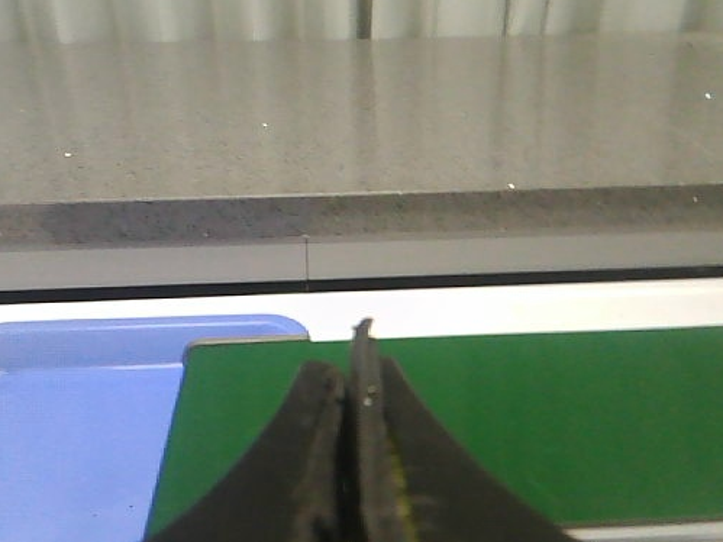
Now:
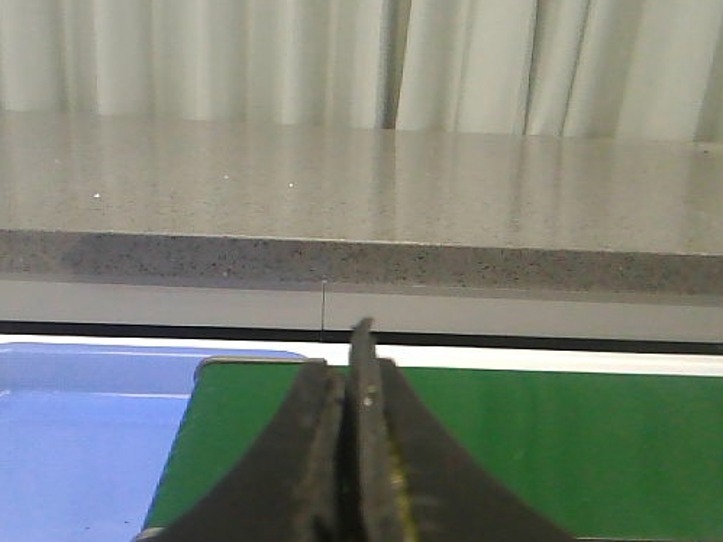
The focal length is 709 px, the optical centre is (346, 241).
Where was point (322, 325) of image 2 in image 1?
[307, 275]
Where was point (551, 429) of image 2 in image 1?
[528, 398]
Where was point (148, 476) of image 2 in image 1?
[148, 454]
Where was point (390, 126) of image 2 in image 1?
[365, 36]
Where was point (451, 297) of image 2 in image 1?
[432, 241]
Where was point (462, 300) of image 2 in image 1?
[444, 243]
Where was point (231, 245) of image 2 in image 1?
[208, 206]
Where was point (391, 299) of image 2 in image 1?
[374, 246]
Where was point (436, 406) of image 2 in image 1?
[419, 380]
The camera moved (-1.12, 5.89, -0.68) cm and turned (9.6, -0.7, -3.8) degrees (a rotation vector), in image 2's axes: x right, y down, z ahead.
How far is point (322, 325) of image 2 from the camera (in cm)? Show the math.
Match in image 1: (307, 275)
Lens distortion: small
Corrected for the turn = (307, 275) rotated by (-9.6, 0.7, 3.8) degrees = (309, 394)
Parallax in y = 394 − 325 = 69 px
Pixels from centre = 394 − 241 = 153 px
Depth = (focal length × move down − pixels from centre × move ahead) ÷ parallax = (709 × 5.89 − 153 × (-0.68)) ÷ 69 = (4176.01 − (-104.04)) ÷ 69 = 4280.05 ÷ 69 = 62.0 cm
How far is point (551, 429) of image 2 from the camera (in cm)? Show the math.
Match in image 1: (528, 398)
Lens distortion: small
Corrected for the turn = (528, 398) rotated by (-9.6, 0.7, 3.8) degrees = (532, 542)
Parallax in y = 542 − 429 = 113 px
Pixels from centre = 542 − 241 = 301 px
Depth = (focal length × move down − pixels from centre × move ahead) ÷ parallax = (709 × 5.89 − 301 × (-0.68)) ÷ 113 = (4176.01 − (-204.68)) ÷ 113 = 4380.69 ÷ 113 = 38.8 cm
